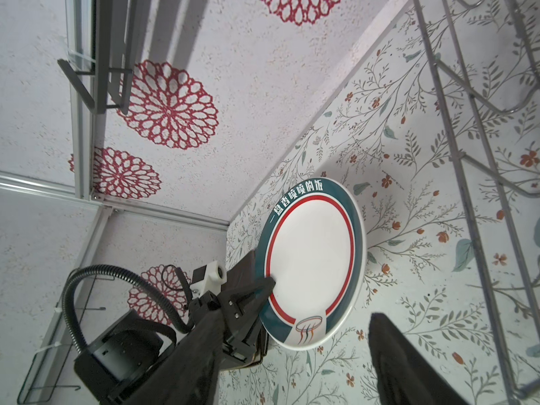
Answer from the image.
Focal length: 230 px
The in-plane displacement between the gripper axis and the dish rack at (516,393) amounts to 0.166 m to the right and 0.112 m down.
The left/right displacement of the round plate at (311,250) relative to the tool tip is 0.023 m to the right.
The dish rack lies ahead of the gripper tips, along the gripper axis, by 0.026 m.
